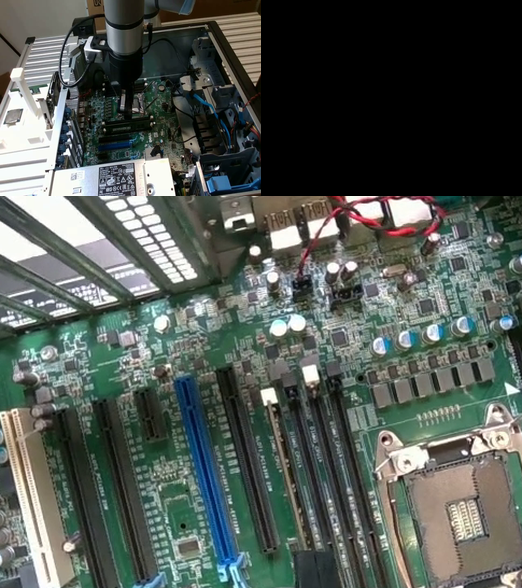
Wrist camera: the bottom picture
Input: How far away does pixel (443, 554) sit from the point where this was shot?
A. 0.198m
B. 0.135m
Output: A.
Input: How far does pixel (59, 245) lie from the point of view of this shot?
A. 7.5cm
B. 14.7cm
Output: B.
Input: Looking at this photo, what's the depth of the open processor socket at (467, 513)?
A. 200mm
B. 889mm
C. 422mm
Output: A.
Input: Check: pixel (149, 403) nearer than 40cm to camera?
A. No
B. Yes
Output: B.
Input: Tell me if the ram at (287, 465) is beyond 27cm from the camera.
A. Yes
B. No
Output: B.
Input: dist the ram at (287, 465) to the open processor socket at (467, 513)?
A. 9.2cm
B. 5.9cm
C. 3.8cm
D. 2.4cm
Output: A.
